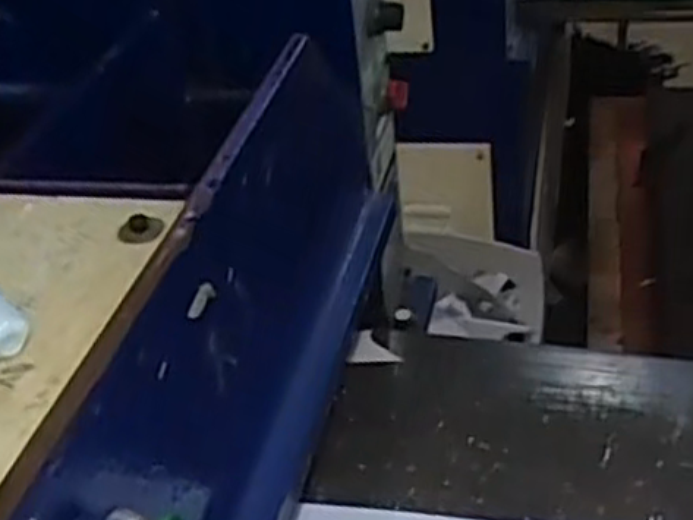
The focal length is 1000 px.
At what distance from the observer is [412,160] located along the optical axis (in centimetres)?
153.1

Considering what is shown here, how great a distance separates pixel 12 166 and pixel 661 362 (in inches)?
21.91

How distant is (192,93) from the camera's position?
0.823 meters

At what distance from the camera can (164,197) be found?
20.61 inches

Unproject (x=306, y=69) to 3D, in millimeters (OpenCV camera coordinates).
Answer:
(-29, -138, 724)

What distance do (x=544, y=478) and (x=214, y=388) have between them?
13.25 inches

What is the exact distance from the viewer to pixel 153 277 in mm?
454

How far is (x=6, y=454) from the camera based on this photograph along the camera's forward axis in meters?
0.391

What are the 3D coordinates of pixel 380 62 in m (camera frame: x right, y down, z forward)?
(0.028, -0.165, 0.836)

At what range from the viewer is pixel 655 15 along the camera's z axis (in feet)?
5.050

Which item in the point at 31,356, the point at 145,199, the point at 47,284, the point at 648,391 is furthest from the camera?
the point at 648,391

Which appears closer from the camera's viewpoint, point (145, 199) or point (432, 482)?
point (145, 199)

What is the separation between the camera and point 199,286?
50.3cm

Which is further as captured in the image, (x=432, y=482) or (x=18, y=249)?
(x=432, y=482)

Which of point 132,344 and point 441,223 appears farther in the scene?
point 441,223

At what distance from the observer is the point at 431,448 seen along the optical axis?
0.796 metres

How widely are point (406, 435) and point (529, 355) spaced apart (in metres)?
0.144

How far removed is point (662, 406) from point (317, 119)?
14.52 inches

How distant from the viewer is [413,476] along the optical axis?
30.54 inches

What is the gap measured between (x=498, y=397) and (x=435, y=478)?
0.104 metres

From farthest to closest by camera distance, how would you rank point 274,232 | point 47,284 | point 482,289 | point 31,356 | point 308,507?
point 482,289 → point 308,507 → point 274,232 → point 47,284 → point 31,356

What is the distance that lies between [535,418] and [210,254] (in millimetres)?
406

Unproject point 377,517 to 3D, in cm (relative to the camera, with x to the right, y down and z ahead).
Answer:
(2.3, 19.2, 73.9)
